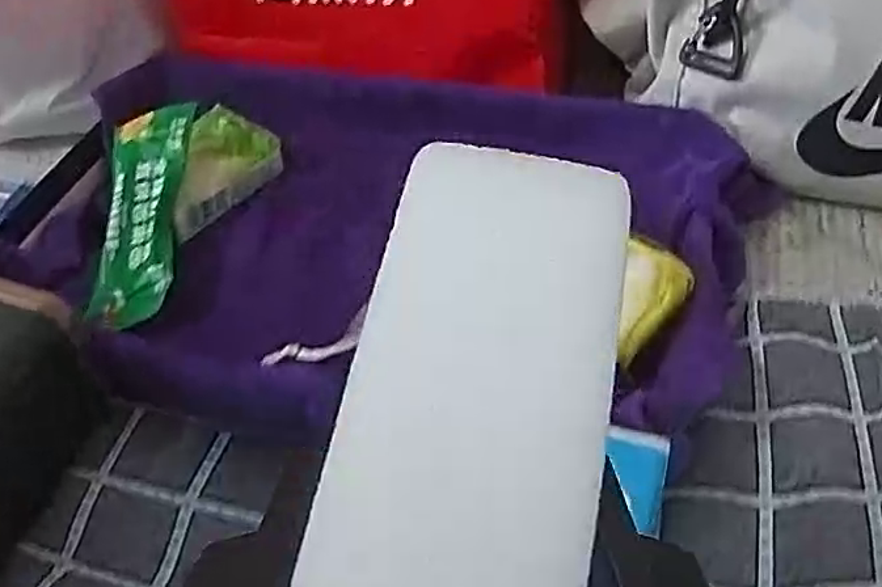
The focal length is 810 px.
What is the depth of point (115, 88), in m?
0.439
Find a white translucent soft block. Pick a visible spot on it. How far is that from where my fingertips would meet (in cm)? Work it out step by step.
Where the fingertips would meet: pixel (454, 492), depth ≈ 12.9 cm
White translucent soft block: pixel (459, 467), depth ≈ 8.4 cm
Forward = object depth - fingertip depth = 8.4 - 12.9 = -4.5 cm
Right of the fingertips ≈ 0.0 cm
Down from the fingertips ≈ -1.6 cm
Total distance = sqrt(forward^2 + right^2 + down^2) = sqrt((-4.5)^2 + 0.0^2 + (-1.6)^2) = 4.8 cm
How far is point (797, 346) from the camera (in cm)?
32.1
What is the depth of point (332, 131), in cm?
44.1
